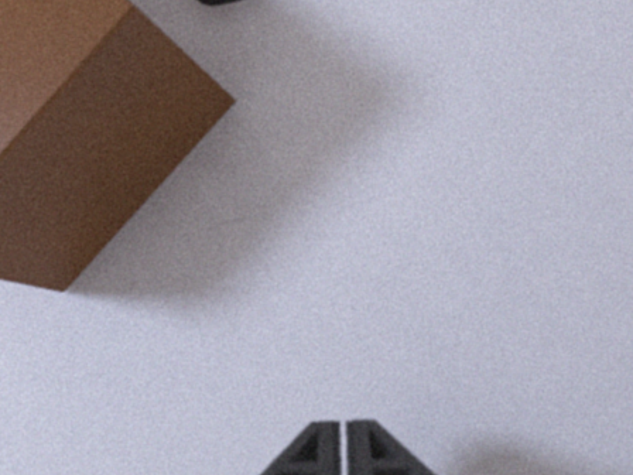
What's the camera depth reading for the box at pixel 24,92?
Looks like 127 mm.

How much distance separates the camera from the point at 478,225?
136 mm or so.

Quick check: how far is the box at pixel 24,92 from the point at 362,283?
About 79 mm.

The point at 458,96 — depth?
I'd estimate 144 mm.

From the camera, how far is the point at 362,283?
It's 142 mm away.

